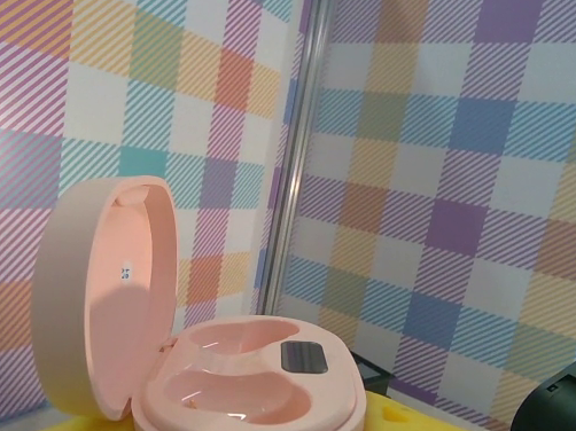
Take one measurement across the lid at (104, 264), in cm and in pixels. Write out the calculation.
Physical size ≈ 3.5 cm
Edges: (98, 416), (109, 177)
Size in pixels = √((109 − 98)² + (416 − 177)²) = 239 px
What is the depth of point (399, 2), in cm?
81.8
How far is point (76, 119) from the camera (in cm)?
55.0
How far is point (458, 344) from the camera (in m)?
0.80
